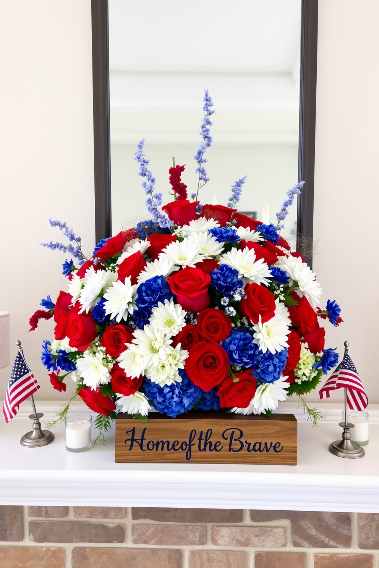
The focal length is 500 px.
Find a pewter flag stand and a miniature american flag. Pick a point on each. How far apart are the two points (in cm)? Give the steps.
Pewter flag stand: pixel (346, 441), depth ≈ 85.4 cm
Miniature american flag: pixel (347, 383), depth ≈ 86.5 cm
Offset across the image ≈ 9.9 cm
Depth offset = 86.5 − 85.4 = 1.1 cm
Straight-line distance = √(offset across the image² + depth offset²) = √(9.9² + 1.1²) = 10.0 cm
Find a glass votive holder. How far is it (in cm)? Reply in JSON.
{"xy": [78, 432], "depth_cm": 84.7}
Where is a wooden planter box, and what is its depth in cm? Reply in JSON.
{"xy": [207, 438], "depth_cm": 79.7}
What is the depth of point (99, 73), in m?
1.040
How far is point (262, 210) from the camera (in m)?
1.056
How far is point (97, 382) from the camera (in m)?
0.762
